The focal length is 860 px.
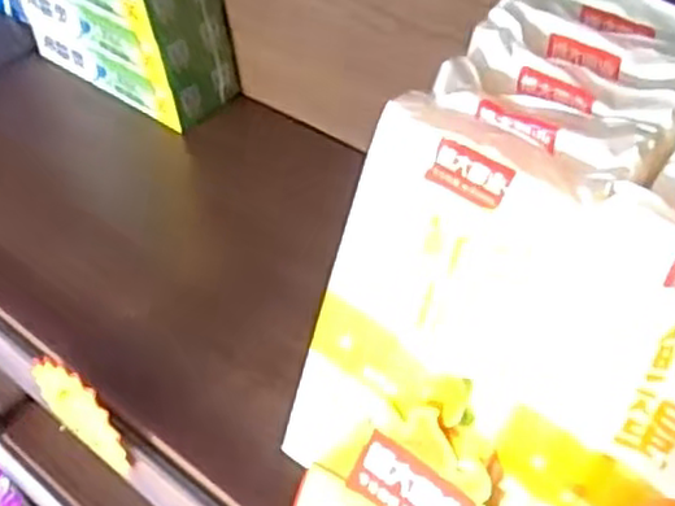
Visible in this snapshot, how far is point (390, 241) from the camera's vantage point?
46.4 centimetres

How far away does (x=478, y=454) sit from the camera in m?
0.451

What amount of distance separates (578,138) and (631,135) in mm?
26

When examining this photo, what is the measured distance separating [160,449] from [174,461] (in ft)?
0.044

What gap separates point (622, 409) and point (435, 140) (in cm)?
16.1

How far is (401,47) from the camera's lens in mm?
644

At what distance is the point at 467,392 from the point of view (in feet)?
1.470

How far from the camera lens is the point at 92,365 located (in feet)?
2.050

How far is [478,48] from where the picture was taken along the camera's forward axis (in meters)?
0.480

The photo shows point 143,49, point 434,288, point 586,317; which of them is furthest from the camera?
point 143,49

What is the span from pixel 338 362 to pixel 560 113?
0.620 feet

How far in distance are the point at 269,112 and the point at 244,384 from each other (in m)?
0.294

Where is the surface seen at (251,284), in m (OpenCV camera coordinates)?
(-0.068, 0.025, 0.689)

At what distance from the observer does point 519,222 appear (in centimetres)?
41.5

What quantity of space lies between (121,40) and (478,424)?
0.482 meters

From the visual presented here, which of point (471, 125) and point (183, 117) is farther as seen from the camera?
point (183, 117)

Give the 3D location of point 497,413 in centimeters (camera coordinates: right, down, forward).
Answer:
(8.3, 8.3, 44.3)

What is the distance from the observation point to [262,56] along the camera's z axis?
76.2 centimetres

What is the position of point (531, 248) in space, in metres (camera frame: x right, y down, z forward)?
(0.094, -0.002, 0.416)

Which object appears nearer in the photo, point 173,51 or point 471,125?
point 471,125

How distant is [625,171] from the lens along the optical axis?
16.13 inches

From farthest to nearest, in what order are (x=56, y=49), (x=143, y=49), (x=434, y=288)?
(x=56, y=49), (x=143, y=49), (x=434, y=288)

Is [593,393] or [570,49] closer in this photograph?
[593,393]
